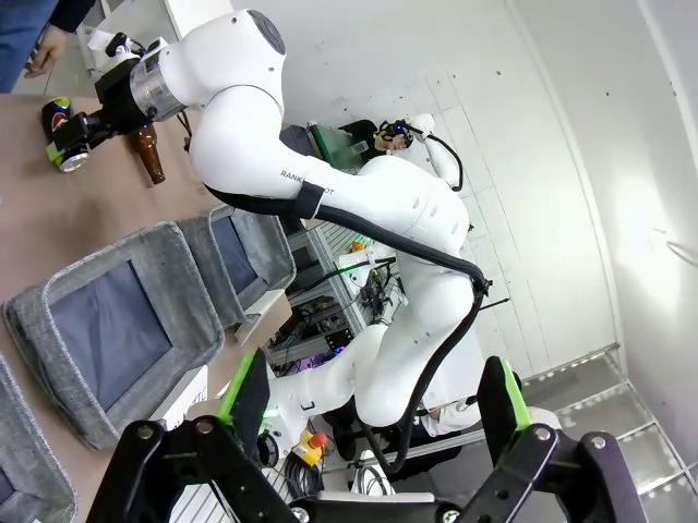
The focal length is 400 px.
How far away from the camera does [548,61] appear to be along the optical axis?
93.41 inches

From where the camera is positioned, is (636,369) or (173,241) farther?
(636,369)

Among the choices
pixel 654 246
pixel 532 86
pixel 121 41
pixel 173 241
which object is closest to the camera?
pixel 121 41

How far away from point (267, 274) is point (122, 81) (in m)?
0.607

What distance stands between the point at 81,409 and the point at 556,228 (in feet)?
10.230

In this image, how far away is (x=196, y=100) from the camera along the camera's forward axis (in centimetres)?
41.1

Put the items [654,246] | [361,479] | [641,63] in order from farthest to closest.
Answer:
[654,246]
[641,63]
[361,479]

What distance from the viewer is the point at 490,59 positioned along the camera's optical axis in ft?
8.357

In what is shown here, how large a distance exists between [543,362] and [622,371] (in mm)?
740

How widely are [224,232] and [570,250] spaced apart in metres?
2.795

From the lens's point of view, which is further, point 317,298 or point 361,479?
point 317,298

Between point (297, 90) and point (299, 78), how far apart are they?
0.334ft

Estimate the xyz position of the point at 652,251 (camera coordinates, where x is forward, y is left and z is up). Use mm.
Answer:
(1974, -1917, 102)

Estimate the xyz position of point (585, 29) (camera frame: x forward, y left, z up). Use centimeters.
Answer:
(174.4, -140.4, 141.2)

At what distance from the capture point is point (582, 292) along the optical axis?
284.6 cm

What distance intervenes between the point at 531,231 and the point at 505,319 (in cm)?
76.2

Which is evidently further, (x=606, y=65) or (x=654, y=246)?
(x=654, y=246)

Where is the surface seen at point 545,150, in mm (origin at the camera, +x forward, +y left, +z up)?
(2637, -1482, 877)

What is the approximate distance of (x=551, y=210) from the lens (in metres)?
2.747

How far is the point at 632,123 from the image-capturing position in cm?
174.2

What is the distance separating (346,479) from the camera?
1.142m

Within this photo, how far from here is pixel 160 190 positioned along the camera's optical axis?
709 millimetres

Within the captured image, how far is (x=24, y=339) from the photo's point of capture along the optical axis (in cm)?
34.4
